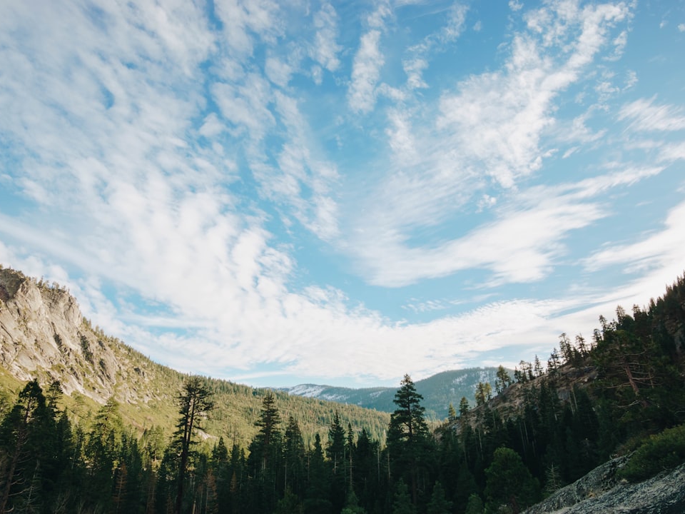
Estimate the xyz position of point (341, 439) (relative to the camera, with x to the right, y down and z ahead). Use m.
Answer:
(-0.42, 38.08, 75.74)

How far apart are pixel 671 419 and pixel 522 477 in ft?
54.4

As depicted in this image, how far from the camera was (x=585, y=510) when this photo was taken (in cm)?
2096

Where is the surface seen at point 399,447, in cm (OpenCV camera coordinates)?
(742, 2538, 4851)

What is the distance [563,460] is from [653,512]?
6173 cm

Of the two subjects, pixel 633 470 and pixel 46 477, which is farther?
pixel 46 477

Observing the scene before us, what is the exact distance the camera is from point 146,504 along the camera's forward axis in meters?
67.7

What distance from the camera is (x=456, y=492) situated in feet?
200

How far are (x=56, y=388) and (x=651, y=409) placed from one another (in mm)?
77647

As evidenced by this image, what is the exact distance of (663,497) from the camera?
15754 millimetres

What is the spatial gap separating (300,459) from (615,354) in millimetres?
62432

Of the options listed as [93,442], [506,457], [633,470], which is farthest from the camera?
[93,442]

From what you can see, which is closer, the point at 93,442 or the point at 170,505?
the point at 170,505

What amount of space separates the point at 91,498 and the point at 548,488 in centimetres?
6459

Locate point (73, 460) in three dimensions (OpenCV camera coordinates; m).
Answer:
(-50.12, 37.75, 65.53)

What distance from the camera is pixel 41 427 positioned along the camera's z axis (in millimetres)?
52118

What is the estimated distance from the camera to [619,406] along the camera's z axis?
32.4m

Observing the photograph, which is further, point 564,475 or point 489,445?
point 489,445

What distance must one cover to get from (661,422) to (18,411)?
7388 cm

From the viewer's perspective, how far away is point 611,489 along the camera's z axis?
2295 cm

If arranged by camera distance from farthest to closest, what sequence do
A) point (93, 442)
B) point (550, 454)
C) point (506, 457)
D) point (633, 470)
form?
1. point (93, 442)
2. point (550, 454)
3. point (506, 457)
4. point (633, 470)

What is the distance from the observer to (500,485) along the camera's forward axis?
130 ft

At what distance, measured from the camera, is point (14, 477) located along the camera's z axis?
1829 inches
